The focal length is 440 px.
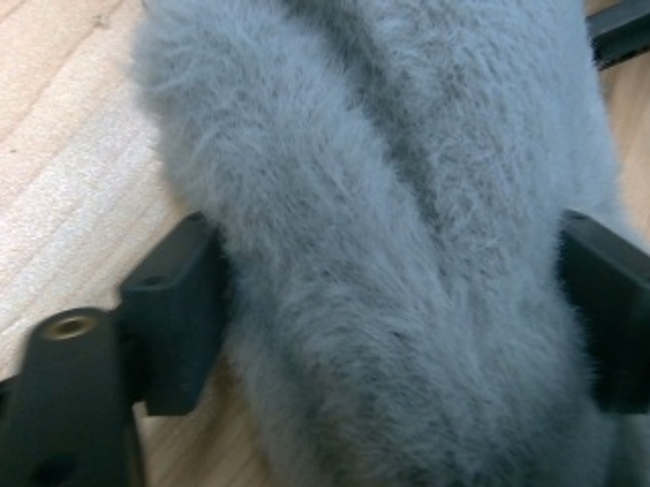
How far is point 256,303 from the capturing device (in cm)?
8.9

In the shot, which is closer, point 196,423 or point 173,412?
point 173,412

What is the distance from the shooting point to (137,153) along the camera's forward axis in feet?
0.357

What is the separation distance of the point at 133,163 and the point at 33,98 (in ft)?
0.086

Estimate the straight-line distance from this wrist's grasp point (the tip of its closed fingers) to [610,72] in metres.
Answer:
0.143

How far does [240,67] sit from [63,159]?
48mm

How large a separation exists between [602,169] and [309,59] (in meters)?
0.080

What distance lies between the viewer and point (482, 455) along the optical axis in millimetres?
78

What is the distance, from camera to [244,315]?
8.9 cm

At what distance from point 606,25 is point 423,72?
0.092 meters

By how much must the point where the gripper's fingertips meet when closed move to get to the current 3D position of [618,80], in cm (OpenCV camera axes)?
(10.7, -7.1, 6.6)

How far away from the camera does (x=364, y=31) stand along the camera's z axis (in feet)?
0.283

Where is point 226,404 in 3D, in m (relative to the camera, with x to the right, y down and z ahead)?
(-0.019, 0.032, 0.088)

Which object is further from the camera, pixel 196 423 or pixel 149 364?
pixel 196 423

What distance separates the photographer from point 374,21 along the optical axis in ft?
0.280

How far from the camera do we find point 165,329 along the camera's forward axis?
0.068 metres

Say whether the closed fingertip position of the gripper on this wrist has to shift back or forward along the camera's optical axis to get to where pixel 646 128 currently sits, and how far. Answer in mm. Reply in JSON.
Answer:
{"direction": "forward", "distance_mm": 63}

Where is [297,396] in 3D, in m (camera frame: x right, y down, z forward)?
(-0.005, 0.030, 0.086)

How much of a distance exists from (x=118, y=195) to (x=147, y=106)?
25mm

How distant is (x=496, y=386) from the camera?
0.080 m

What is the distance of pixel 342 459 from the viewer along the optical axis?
8.4 centimetres

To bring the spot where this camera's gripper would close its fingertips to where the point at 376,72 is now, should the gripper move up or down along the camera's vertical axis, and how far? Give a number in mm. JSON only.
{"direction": "up", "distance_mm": 36}

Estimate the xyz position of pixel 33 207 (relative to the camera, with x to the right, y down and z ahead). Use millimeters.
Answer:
(-63, -8, 99)

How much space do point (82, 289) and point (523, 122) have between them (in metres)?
0.098
